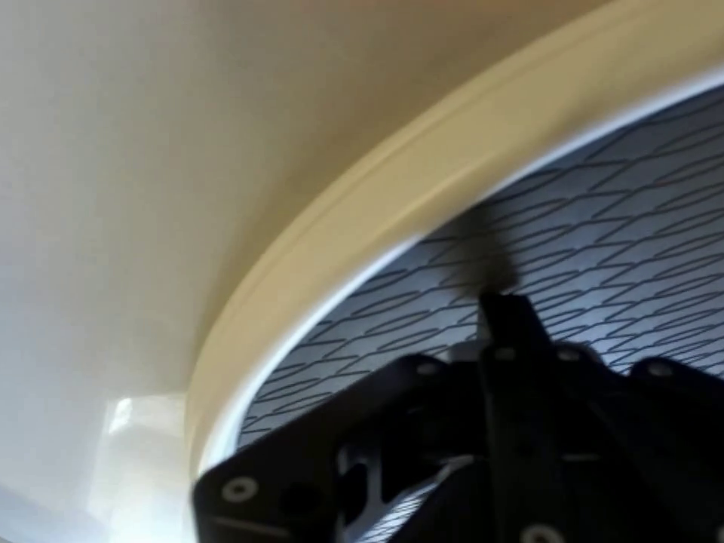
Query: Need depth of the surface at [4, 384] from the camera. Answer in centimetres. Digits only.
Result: 20.3
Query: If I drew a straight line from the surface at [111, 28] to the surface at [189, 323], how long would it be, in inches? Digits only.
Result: 3.9
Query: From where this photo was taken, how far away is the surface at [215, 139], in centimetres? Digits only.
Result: 13.6
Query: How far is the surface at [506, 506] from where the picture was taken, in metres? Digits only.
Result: 0.073
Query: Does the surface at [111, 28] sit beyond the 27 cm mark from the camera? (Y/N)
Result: N
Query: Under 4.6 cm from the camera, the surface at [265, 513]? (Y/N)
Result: N
